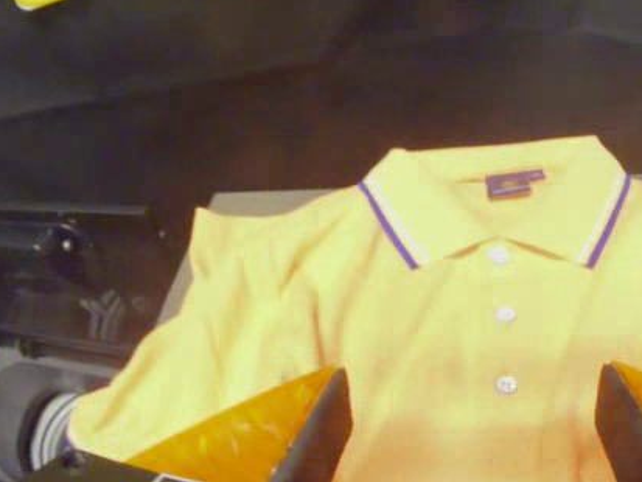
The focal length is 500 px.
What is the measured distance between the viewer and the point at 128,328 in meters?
0.480

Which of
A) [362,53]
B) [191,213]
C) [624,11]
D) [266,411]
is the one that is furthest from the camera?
[191,213]

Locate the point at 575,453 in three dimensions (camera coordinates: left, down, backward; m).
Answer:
(-0.082, 0.092, -0.148)

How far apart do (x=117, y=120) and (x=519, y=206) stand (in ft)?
2.014

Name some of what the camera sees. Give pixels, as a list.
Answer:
- dark lid (41,258)

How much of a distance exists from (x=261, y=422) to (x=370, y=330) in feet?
0.312

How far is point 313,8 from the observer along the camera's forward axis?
54.1cm

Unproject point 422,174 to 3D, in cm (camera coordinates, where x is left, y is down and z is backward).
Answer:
(-5.8, -4.4, -28.5)

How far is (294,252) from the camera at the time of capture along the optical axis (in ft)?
0.845

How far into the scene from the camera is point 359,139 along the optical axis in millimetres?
681

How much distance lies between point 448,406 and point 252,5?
549mm

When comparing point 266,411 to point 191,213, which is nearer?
point 266,411

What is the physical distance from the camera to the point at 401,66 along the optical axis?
591 mm

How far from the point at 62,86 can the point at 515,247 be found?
2.223ft

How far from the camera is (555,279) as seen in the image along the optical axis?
8.09 inches

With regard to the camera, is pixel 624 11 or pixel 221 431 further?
pixel 624 11

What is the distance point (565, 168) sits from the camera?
26.4 cm

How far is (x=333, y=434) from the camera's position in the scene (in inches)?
5.40
